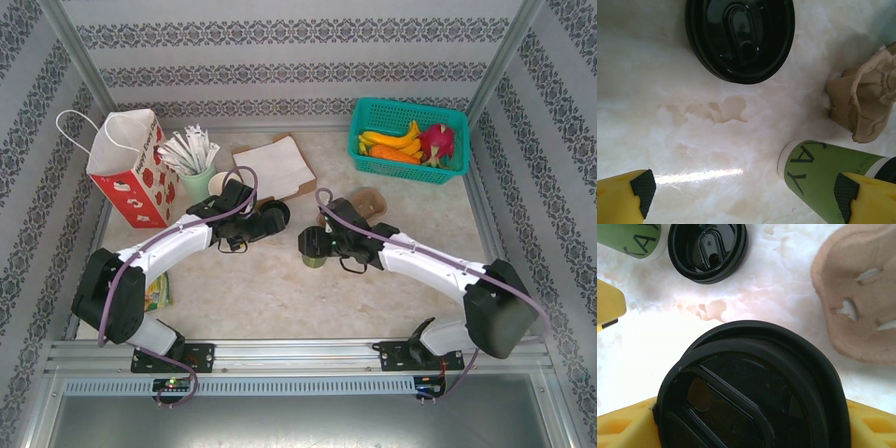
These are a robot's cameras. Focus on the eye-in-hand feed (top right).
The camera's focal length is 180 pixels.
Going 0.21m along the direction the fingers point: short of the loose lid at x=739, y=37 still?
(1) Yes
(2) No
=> 2
